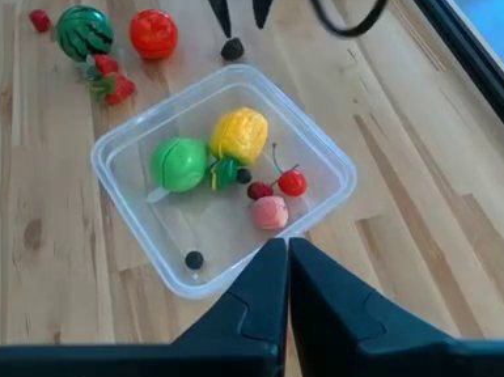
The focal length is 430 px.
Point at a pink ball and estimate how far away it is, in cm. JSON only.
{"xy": [270, 212], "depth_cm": 37.4}
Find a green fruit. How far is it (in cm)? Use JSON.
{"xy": [177, 161], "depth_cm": 38.3}
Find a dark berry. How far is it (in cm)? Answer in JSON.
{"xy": [194, 261], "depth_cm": 36.6}
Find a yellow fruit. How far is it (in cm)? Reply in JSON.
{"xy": [238, 134], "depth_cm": 39.1}
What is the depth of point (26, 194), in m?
0.414
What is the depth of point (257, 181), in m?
0.405
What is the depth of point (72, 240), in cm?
38.9
